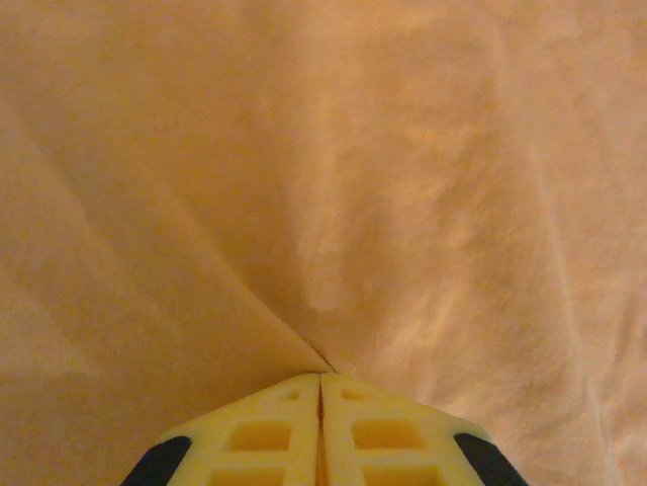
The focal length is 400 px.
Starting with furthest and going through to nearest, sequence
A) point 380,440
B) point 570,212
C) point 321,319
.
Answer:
1. point 570,212
2. point 321,319
3. point 380,440

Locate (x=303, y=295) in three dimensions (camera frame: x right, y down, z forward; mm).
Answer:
(-3, 12, 91)

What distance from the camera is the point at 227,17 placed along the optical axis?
8.3 centimetres

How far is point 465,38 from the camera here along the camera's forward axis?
100 millimetres

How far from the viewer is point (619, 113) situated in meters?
0.117

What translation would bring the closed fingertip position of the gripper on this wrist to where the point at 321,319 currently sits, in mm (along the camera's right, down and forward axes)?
(0, -18, 0)

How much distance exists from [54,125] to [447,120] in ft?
0.285

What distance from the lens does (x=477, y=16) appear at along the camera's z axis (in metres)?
0.100

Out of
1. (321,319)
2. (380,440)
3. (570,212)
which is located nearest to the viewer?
(380,440)

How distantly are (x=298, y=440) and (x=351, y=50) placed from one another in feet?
0.268

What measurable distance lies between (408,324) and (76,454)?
7.9 cm

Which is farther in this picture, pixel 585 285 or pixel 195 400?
pixel 585 285

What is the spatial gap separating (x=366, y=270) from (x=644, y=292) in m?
0.098

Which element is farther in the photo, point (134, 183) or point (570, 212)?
point (570, 212)

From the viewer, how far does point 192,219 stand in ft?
0.271

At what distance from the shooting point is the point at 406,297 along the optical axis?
10.0 cm

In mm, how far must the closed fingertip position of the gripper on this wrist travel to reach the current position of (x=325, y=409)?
20

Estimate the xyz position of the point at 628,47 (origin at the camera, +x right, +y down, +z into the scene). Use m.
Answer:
(0.092, -0.058, 0.116)

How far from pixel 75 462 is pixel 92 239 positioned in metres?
0.046

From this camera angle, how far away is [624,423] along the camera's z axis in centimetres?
12.8

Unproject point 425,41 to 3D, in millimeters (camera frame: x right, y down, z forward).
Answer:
(26, -50, 96)

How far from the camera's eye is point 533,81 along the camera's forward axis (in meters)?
0.107

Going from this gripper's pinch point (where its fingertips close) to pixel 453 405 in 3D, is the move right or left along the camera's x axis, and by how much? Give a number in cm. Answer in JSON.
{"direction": "right", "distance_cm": 3.6}

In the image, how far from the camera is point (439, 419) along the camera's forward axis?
2.67 inches

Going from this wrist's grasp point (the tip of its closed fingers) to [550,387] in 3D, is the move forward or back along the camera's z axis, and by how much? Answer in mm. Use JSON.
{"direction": "forward", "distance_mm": 24}
